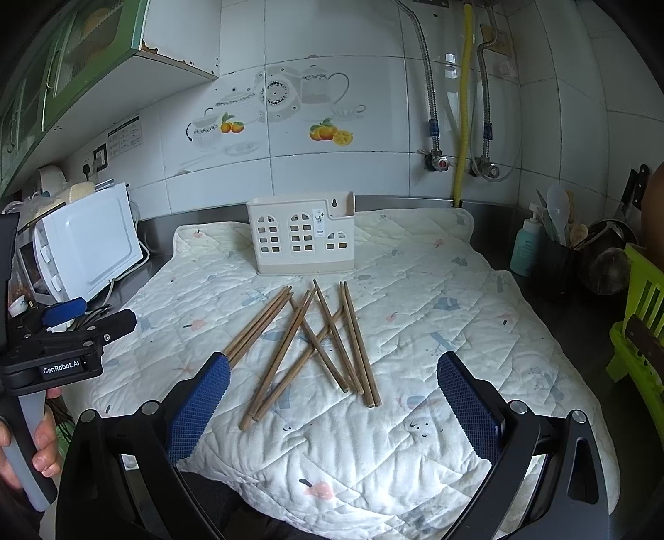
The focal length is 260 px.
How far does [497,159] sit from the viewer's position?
492 millimetres

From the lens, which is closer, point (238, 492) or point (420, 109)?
point (238, 492)

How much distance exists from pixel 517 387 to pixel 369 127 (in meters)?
0.56

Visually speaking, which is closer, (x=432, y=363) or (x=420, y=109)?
(x=432, y=363)

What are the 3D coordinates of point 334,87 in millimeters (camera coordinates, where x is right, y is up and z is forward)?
(8, 442, 457)

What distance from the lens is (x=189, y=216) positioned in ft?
2.02

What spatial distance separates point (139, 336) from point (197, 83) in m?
0.60

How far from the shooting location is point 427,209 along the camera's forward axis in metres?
0.55

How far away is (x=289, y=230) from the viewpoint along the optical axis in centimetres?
44.0

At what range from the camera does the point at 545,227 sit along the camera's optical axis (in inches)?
14.76

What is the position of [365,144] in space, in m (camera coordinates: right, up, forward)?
(0.080, 0.318, 0.522)

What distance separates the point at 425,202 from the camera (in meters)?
0.56

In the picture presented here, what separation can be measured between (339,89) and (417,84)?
18.3cm

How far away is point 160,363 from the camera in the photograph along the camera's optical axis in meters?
0.28

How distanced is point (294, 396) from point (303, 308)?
14.1cm

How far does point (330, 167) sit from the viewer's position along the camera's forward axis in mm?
555

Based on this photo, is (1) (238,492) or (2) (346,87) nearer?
(1) (238,492)

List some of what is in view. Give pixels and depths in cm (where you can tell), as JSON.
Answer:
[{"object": "quilted white mat", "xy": [415, 315], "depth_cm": 35.0}, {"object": "teal bottle", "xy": [525, 249], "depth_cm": 42.4}, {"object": "green rack", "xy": [620, 340]}, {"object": "white microwave", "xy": [86, 245]}]
